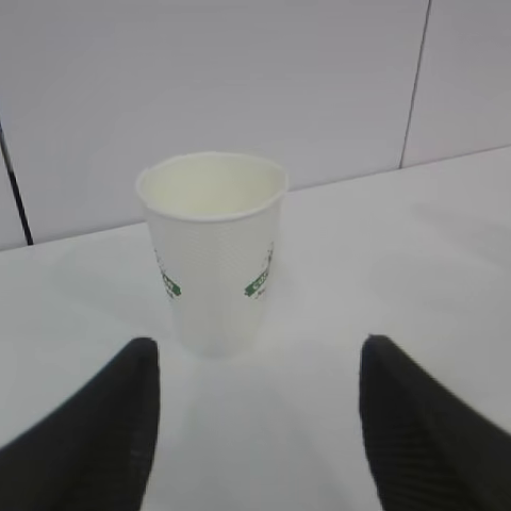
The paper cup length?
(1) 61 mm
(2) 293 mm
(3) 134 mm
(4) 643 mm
3
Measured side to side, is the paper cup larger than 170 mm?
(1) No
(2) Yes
1
